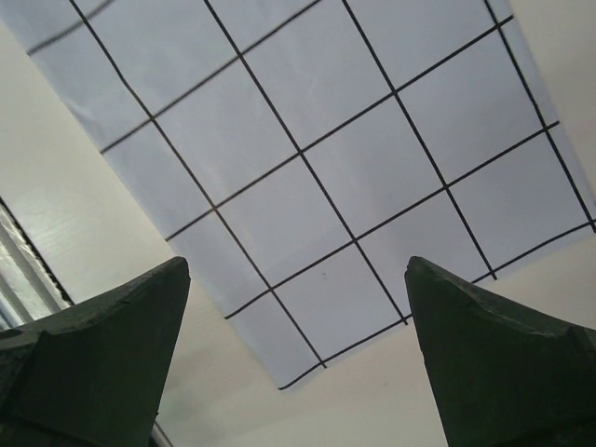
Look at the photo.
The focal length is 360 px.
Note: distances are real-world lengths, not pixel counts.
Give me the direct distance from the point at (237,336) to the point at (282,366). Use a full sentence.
A string stretched from the point at (237,336) to the point at (282,366) would measure 50 mm.
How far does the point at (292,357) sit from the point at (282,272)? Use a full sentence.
Measured point to point, the point at (282,272) and the point at (292,357) are 82 mm apart.
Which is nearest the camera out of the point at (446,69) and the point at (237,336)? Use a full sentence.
The point at (446,69) and the point at (237,336) differ in depth, and the closer of them is the point at (446,69).
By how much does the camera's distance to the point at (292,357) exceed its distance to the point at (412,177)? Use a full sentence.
The distance from the camera to the point at (292,357) minus the distance to the point at (412,177) comes out to 43 mm.
